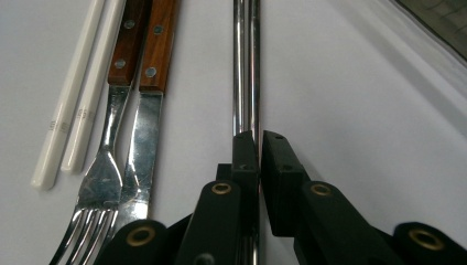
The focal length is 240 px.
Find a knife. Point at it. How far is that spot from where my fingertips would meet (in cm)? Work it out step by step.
Where the fingertips would meet: pixel (252, 146), depth ~ 11.2 cm
Knife: pixel (134, 199), depth ~ 11.2 cm
Ahead = object depth - fingertip depth = 11.2 - 11.2 = 0.0 cm
Right of the fingertips ~ -5.5 cm
Down from the fingertips ~ 2.5 cm
Distance = sqrt(ahead**2 + right**2 + down**2) = sqrt(0.0**2 + (-5.5)**2 + 2.5**2) = 6.0 cm
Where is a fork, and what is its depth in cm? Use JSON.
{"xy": [91, 226], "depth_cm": 10.8}
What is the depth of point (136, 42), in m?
0.134
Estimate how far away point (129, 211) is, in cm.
11.0
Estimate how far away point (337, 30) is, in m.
0.137
